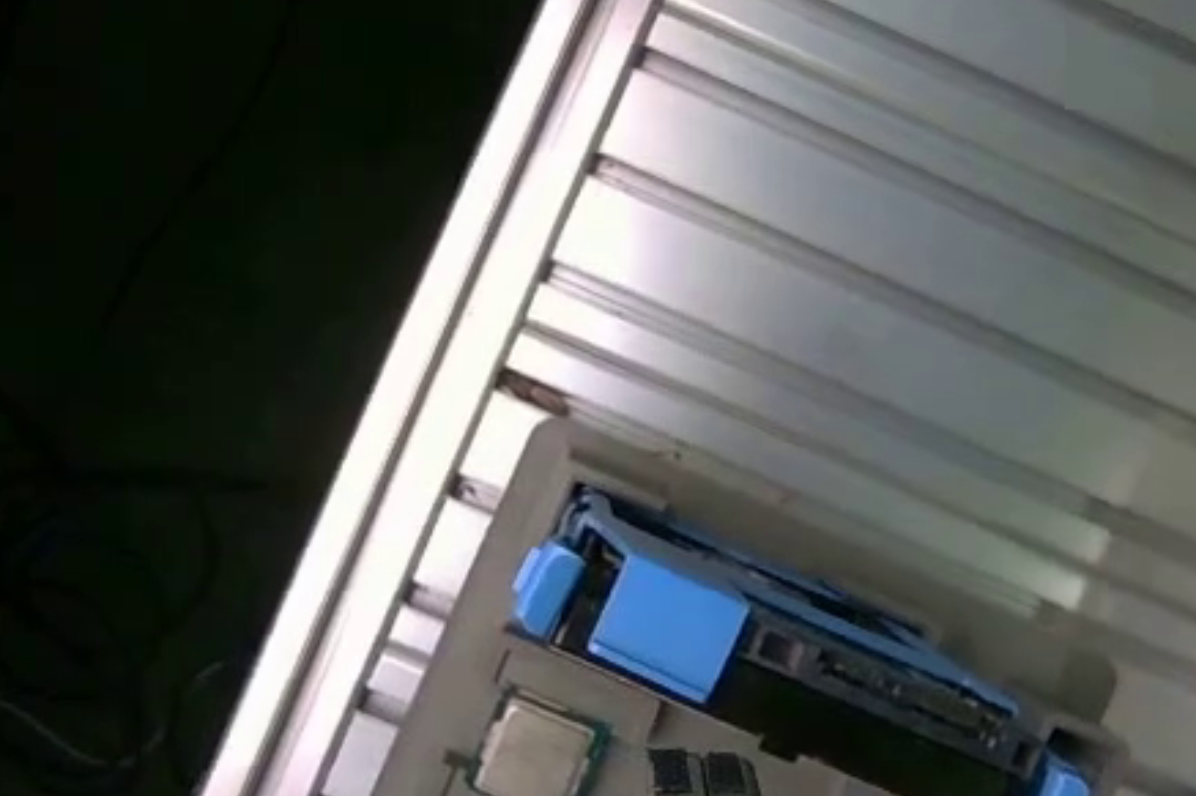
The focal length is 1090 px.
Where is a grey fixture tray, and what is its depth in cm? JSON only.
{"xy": [485, 635], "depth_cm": 35.8}
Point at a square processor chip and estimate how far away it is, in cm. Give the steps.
Location: (540, 753)
Endpoints: (488, 739), (583, 780)
Apparent size = √((583 - 488)² + (780 - 739)²) = 103 px
Actual size ≈ 3.4 cm
Depth = focal length × actual size / apparent size = 1090 × 3.4 / 103 = 36.0 cm
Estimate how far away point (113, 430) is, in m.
1.177
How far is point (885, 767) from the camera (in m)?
0.216
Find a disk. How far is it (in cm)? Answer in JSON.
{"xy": [808, 657], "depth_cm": 21.5}
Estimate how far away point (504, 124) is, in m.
0.366
